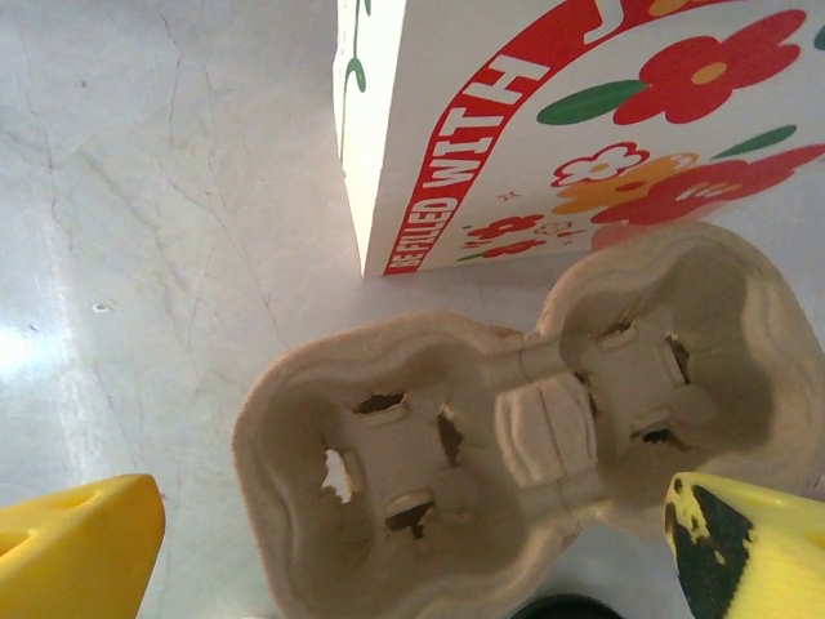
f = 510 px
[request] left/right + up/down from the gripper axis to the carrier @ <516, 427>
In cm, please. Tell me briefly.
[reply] It's 3.6 centimeters to the right and 4.1 centimeters down.
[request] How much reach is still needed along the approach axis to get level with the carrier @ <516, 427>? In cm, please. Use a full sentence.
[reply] In the gripper's forward direction, the gap from the tips to the carrier @ <516, 427> measures 7.2 centimeters.
